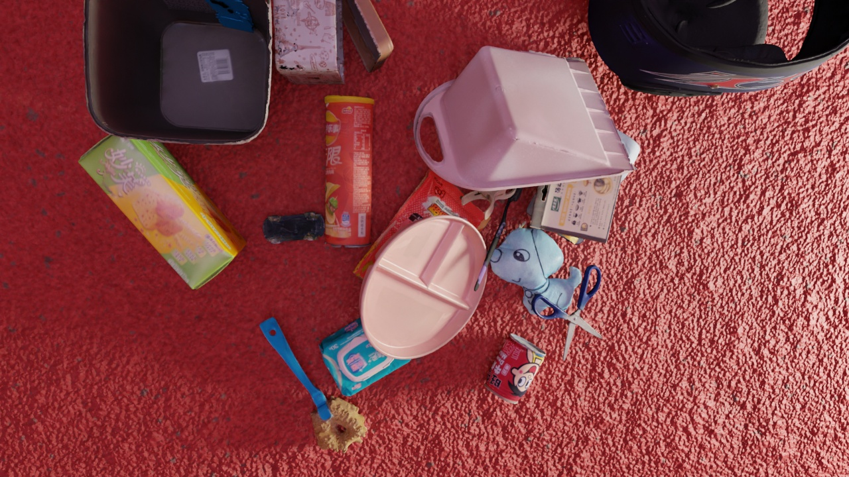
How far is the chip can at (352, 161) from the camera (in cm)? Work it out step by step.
Opposite edges: (349, 96), (349, 246)
Actual size parallel to the image plane ~ 22.0 cm
Apparent size = 246 - 96 = 150 px
Focal length ~ 610 px
Depth = focal length * actual size / apparent size = 610 * 22.0 / 150 = 89.5 cm
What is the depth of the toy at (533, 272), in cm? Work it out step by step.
Opposite edges: (507, 235), (570, 305)
Actual size parallel to the image plane ~ 14.9 cm
Apparent size = sqrt((570 - 507)**2 + (305 - 235)**2) = 94 px
Depth = focal length * actual size / apparent size = 610 * 14.9 / 94 = 96.7 cm
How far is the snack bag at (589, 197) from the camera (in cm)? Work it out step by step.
Opposite edges: (617, 130), (575, 244)
Actual size parallel to the image plane ~ 19.2 cm
Apparent size = sqrt((617 - 575)**2 + (244 - 130)**2) = 121 px
Depth = focal length * actual size / apparent size = 610 * 19.2 / 121 = 96.8 cm
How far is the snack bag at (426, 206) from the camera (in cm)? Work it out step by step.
Opposite edges: (438, 175), (359, 277)
Actual size parallel to the image plane ~ 19.6 cm
Apparent size = sqrt((438 - 359)**2 + (277 - 175)**2) = 129 px
Depth = focal length * actual size / apparent size = 610 * 19.6 / 129 = 92.7 cm
